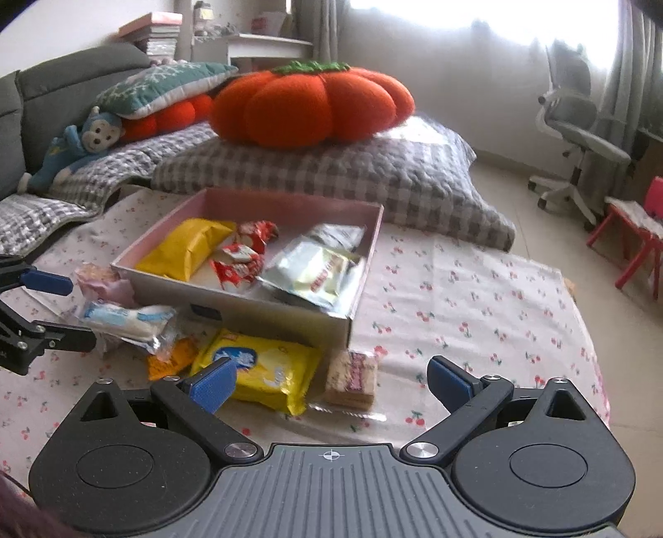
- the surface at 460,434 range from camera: 6.1 centimeters.
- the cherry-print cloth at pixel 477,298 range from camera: 30.9 centimeters.
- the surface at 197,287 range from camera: 23.7 centimeters.
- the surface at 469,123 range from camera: 177.8 centimeters.
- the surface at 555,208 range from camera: 139.1 centimeters.
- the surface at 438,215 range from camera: 40.3 centimeters.
